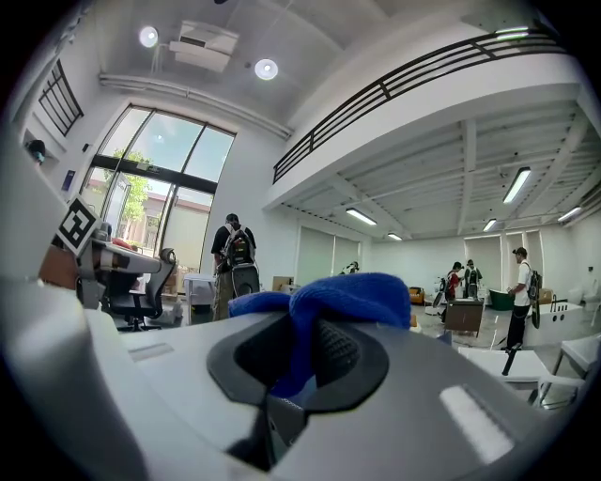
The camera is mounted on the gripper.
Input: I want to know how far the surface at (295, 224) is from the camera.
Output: 398.4 centimeters
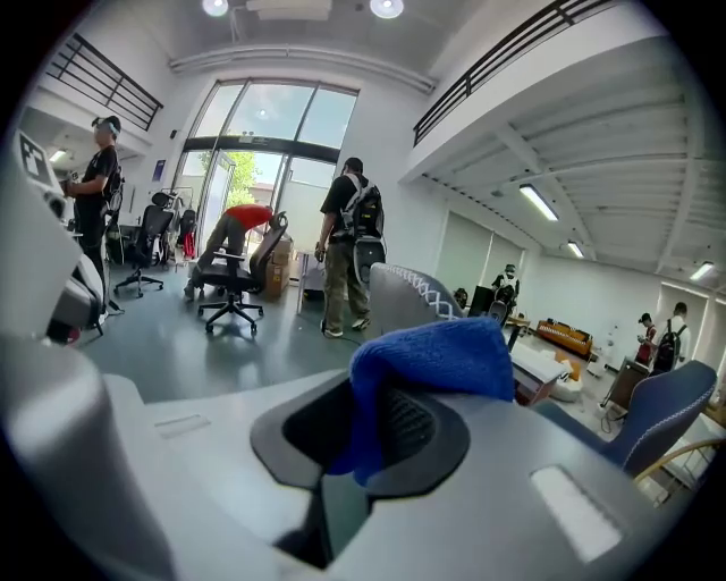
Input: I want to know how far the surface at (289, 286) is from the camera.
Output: 291.6 centimeters
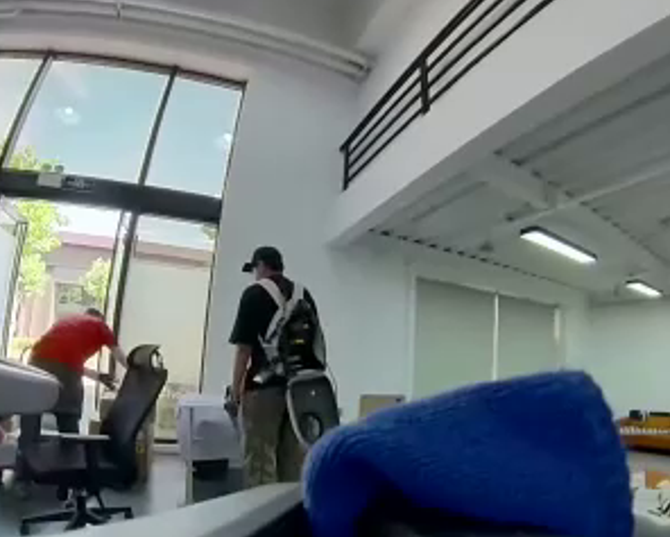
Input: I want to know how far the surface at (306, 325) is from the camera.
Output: 185.7 centimeters
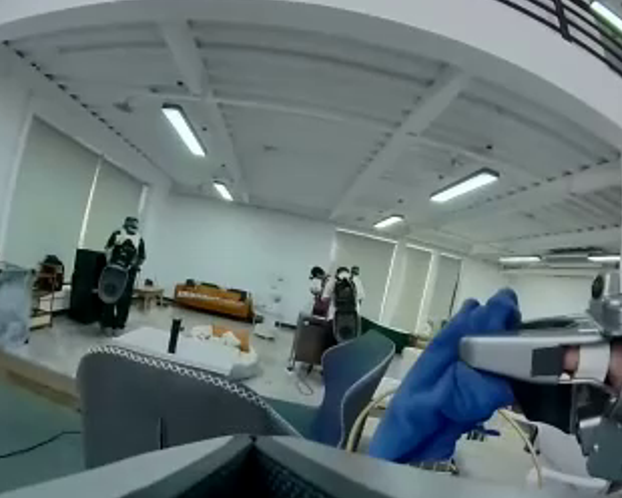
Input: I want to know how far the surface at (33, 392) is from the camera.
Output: 115.6 centimeters
